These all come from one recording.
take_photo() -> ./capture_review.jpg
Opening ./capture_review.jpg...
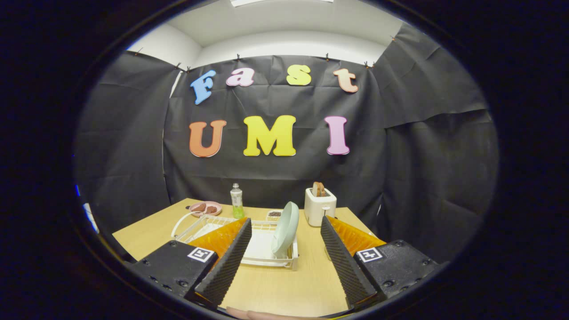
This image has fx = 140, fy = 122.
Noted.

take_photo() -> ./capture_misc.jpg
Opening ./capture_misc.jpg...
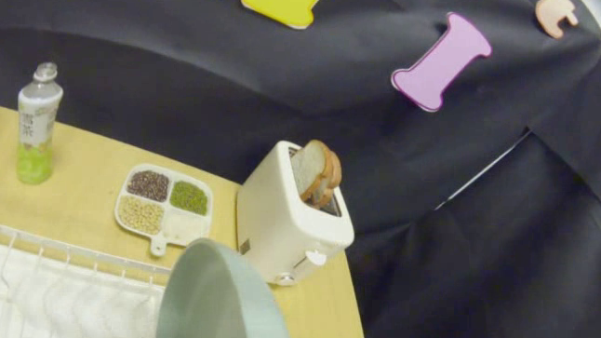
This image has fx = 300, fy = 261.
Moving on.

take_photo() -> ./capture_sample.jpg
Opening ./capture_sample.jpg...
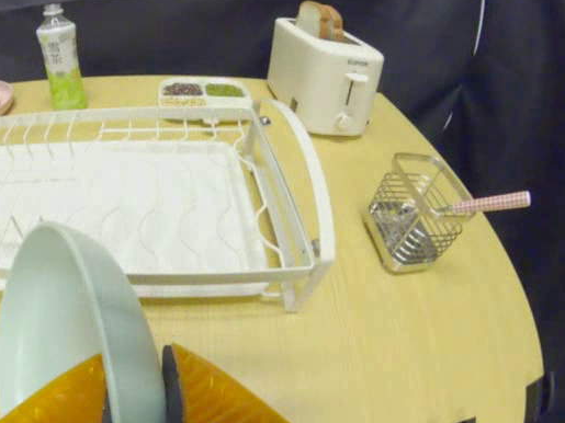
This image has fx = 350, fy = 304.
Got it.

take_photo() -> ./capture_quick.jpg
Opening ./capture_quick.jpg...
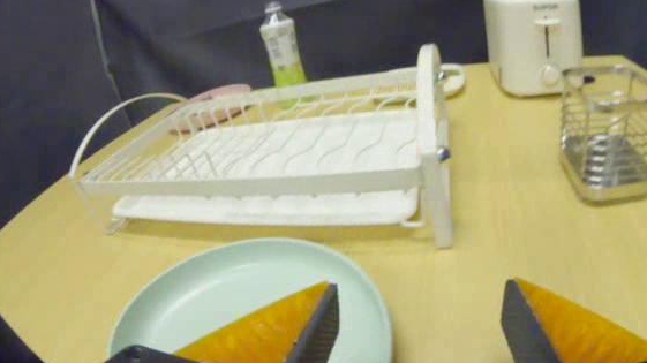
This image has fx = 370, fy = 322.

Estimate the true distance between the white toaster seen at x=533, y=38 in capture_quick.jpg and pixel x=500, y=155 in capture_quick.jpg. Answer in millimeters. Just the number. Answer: 205
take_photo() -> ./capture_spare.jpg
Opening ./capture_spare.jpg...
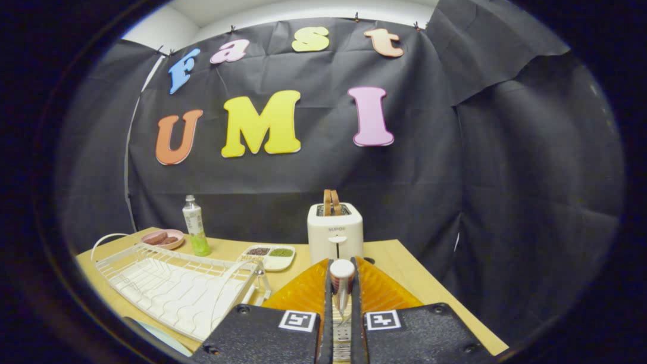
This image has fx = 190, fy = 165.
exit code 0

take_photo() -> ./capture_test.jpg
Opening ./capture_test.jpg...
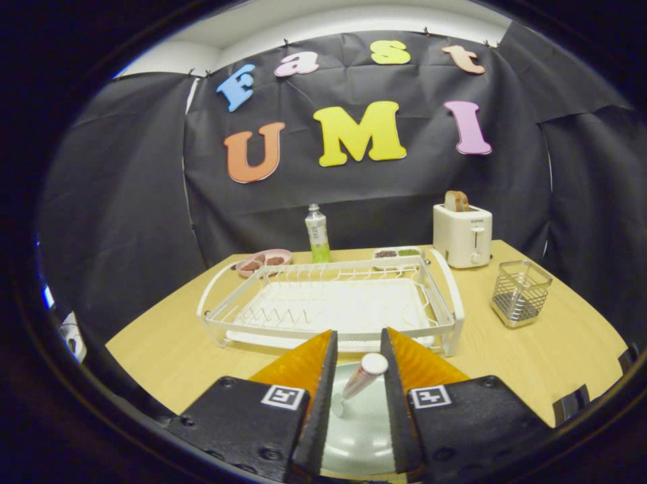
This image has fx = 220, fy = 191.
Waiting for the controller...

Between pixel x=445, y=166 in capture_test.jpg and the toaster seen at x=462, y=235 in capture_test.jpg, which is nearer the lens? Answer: toaster seen at x=462, y=235 in capture_test.jpg
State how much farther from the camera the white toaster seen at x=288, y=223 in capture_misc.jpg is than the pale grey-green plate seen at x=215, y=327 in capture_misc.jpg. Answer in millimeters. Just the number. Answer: 228
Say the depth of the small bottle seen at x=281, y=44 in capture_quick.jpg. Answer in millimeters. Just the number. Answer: 607
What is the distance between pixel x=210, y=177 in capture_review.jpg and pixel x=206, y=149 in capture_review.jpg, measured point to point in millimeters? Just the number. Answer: 227
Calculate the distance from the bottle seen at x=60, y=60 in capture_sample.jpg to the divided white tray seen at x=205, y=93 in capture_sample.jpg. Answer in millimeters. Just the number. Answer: 262
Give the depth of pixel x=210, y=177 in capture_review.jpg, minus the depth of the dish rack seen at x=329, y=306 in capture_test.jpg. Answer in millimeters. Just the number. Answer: 462
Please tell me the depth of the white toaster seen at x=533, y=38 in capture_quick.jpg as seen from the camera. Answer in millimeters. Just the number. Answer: 396
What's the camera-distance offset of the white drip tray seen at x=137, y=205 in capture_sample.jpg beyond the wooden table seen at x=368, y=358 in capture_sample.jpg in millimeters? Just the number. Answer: 60
